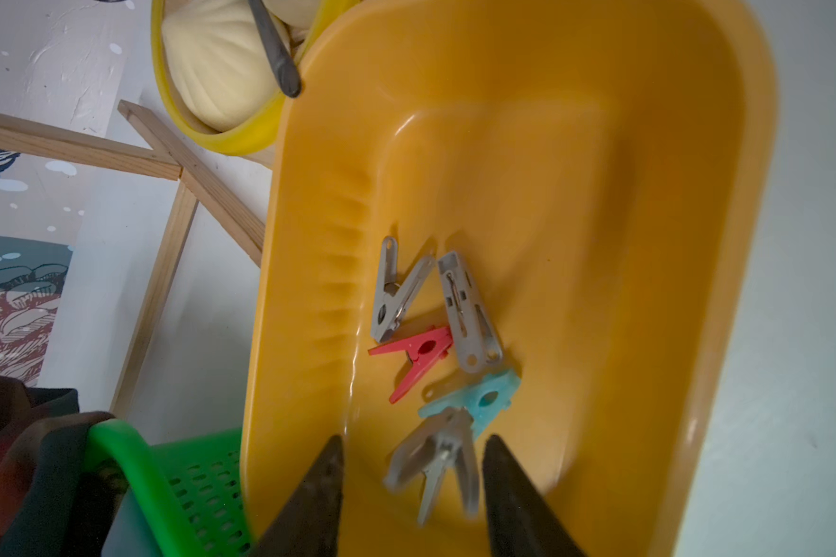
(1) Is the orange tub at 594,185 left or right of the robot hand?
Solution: right
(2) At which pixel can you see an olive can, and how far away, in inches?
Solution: I can't tell, because I don't see any olive can.
